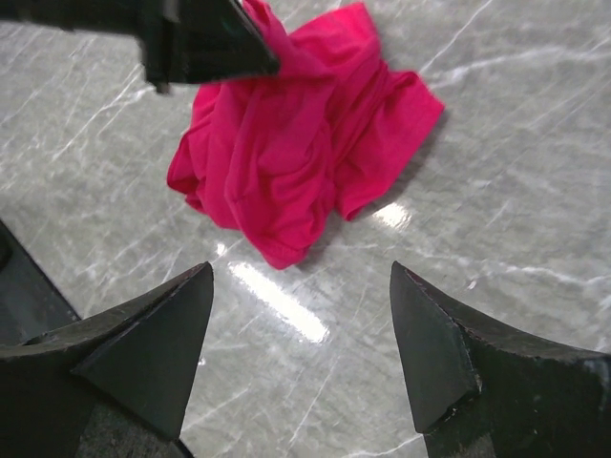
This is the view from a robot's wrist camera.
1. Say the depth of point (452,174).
Approx. 318 mm.
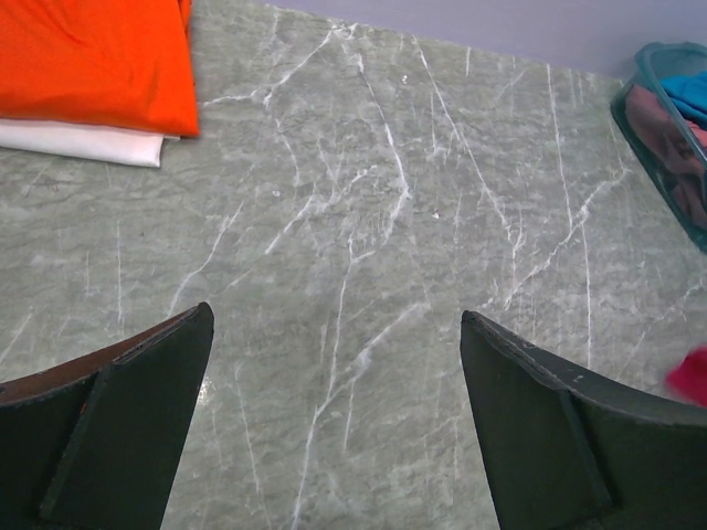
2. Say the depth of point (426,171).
Approx. 505 mm.
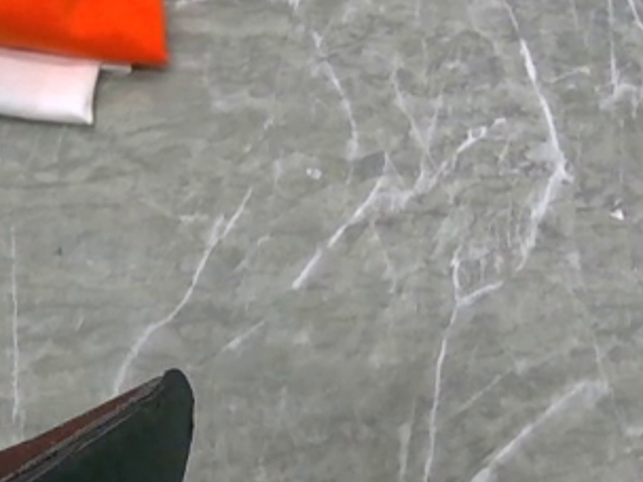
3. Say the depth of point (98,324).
Approx. 383 mm.
